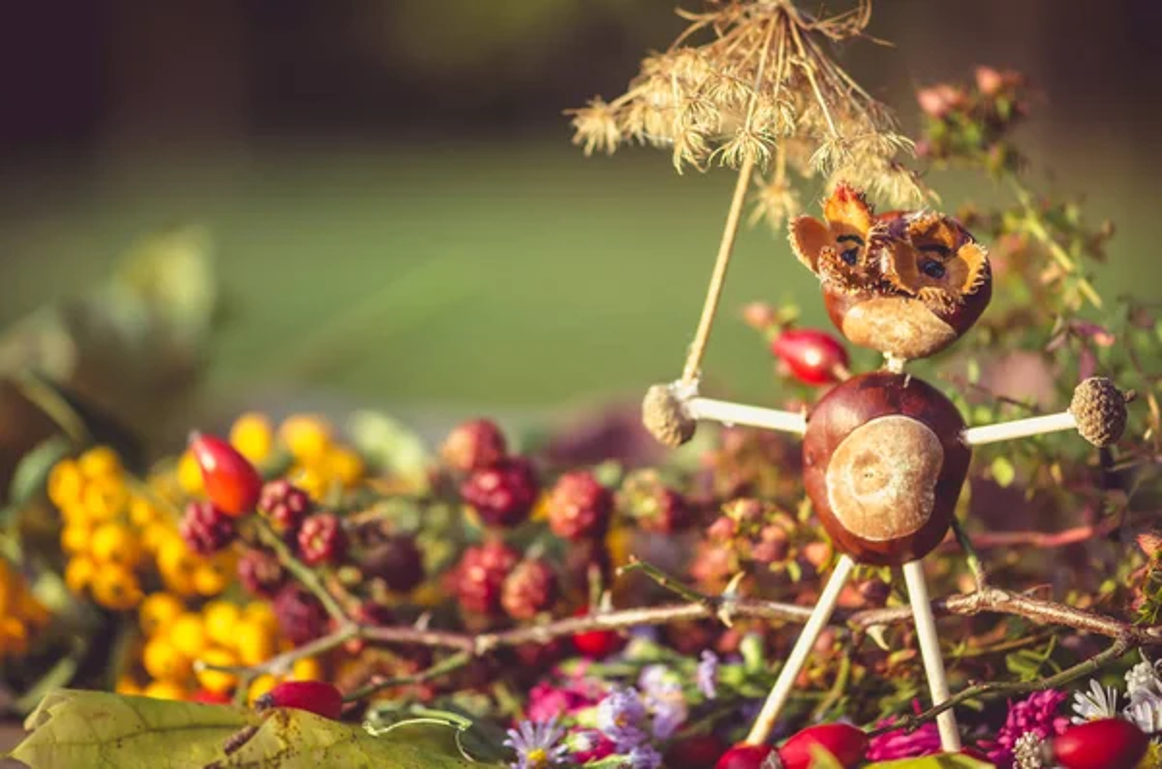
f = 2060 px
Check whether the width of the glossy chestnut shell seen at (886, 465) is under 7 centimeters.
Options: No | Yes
Yes
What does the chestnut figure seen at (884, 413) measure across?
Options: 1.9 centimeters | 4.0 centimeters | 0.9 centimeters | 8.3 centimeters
8.3 centimeters
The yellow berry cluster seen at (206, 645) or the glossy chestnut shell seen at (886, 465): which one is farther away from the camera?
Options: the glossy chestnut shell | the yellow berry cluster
the yellow berry cluster
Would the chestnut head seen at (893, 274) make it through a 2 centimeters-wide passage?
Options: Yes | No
No
